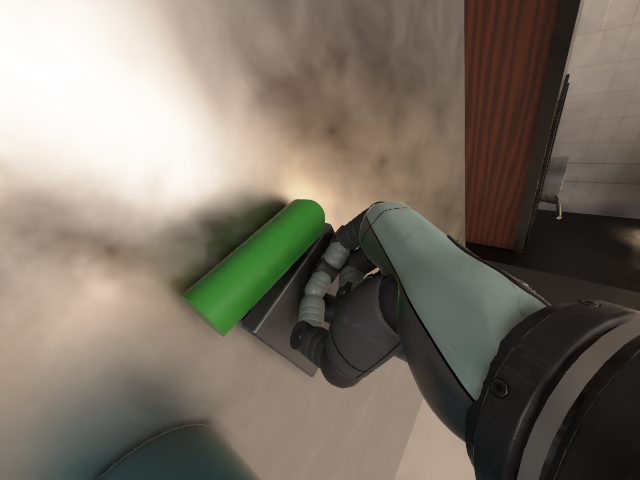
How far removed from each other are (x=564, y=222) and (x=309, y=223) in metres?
2.470

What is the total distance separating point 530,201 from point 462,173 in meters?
1.368

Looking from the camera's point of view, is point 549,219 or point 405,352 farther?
point 549,219

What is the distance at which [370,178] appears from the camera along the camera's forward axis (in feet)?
0.803

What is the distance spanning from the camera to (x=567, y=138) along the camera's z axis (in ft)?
5.689

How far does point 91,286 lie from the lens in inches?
3.95

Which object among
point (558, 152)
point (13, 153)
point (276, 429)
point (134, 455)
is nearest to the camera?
point (13, 153)

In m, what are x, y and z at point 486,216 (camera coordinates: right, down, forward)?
(1.145, -0.162, 1.792)

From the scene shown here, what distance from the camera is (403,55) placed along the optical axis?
9.73 inches

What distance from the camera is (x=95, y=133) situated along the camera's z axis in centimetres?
9.3

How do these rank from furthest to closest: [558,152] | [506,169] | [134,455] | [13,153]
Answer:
[558,152]
[506,169]
[134,455]
[13,153]

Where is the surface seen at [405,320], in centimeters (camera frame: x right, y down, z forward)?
(2.7, 2.5, 8.2)

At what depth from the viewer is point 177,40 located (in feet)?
0.348

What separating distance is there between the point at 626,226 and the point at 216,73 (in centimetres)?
259.0

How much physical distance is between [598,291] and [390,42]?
86.55 inches

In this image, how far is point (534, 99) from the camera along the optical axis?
1.175 metres

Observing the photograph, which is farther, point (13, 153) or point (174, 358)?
point (174, 358)

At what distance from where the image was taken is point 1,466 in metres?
0.091

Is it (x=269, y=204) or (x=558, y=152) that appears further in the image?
(x=558, y=152)

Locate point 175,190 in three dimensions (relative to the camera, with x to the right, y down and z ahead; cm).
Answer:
(-6.5, -2.2, 11.7)

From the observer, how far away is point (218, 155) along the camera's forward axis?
0.422 feet

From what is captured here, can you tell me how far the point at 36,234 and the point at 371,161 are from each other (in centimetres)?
22.0

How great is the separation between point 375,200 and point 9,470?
265mm
